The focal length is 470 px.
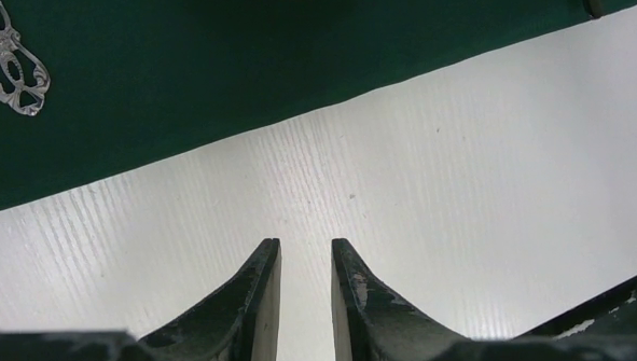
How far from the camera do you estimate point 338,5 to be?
25.3cm

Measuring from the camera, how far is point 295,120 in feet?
0.868

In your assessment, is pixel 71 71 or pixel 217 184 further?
pixel 217 184

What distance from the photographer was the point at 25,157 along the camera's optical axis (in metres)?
0.216

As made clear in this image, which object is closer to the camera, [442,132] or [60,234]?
[60,234]

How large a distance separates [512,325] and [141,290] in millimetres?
264

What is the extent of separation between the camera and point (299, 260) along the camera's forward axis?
280 millimetres

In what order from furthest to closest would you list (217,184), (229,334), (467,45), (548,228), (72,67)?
1. (548,228)
2. (467,45)
3. (217,184)
4. (72,67)
5. (229,334)

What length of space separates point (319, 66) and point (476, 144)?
0.402 ft

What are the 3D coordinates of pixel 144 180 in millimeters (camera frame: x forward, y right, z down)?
(244, -92, 0)

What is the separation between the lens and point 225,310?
8.6cm

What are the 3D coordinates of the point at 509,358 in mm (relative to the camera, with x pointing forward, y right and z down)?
(32, 13, 12)

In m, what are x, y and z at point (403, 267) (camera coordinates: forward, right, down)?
(0.306, 0.056, 0.057)

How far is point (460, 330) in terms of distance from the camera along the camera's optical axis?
330 millimetres

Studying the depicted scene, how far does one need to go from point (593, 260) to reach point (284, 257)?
249 mm

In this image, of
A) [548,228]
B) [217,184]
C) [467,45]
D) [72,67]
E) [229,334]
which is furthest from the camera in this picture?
[548,228]

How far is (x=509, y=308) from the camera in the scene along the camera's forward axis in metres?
0.342

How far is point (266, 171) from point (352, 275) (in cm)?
16.4

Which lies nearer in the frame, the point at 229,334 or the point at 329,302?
the point at 229,334

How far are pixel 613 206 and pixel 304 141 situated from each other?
10.02 inches

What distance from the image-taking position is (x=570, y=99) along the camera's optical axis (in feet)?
1.070

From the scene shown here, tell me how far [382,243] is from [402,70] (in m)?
0.107

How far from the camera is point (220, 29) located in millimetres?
236
